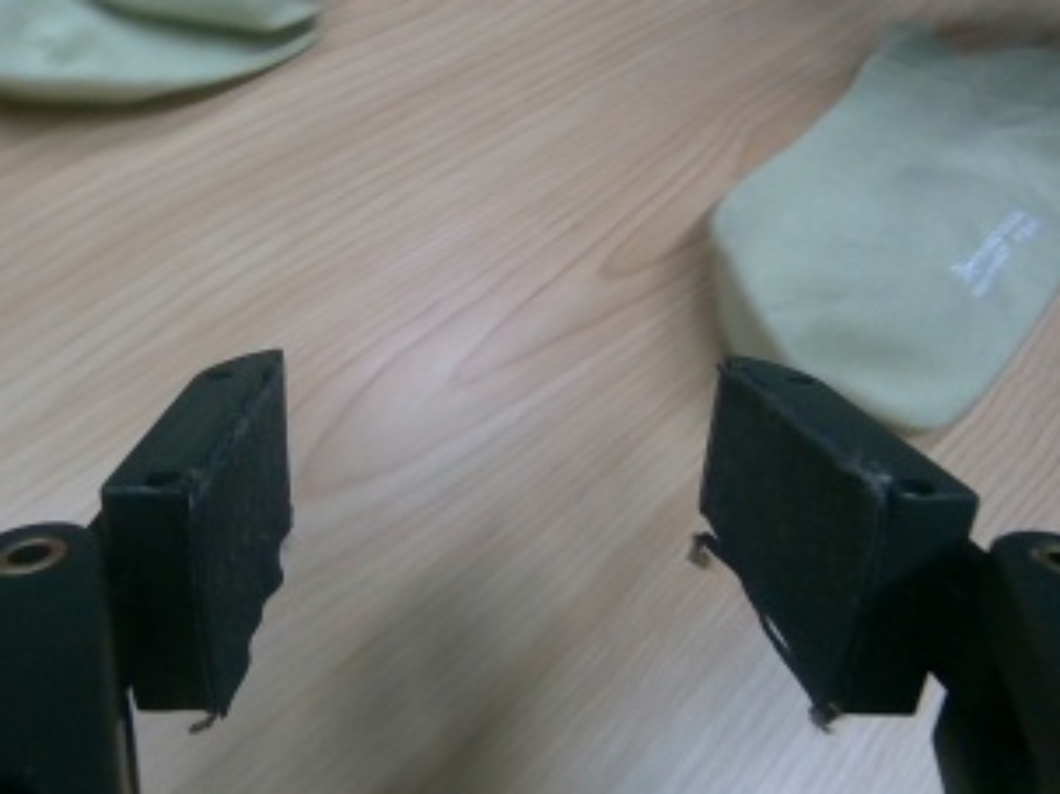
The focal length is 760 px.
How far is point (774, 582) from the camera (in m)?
0.09
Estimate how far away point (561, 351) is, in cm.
16.4
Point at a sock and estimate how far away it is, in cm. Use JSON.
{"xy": [900, 236], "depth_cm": 18.8}
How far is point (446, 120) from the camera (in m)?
0.21
